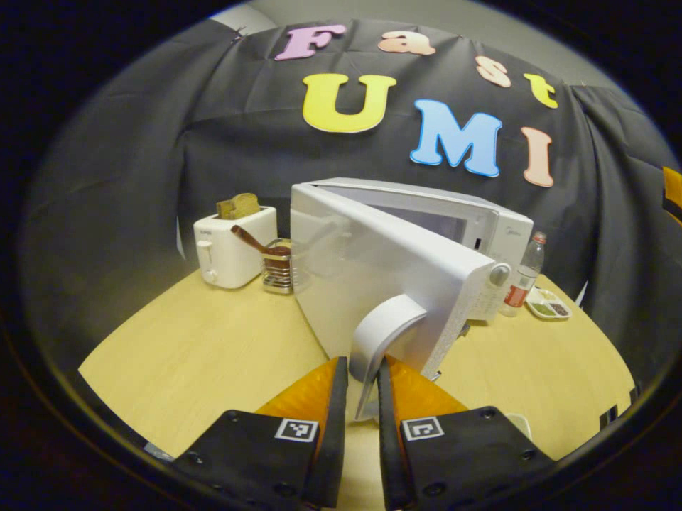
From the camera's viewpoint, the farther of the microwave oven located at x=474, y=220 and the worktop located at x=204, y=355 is the microwave oven.
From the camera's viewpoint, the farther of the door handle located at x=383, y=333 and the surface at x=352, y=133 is the surface at x=352, y=133.
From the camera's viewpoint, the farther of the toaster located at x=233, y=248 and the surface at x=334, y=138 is the surface at x=334, y=138.
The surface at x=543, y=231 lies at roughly 69.3 centimetres from the camera.
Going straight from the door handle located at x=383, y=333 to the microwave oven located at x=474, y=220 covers 34.1 centimetres.
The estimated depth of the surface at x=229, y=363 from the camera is 29.7 centimetres.
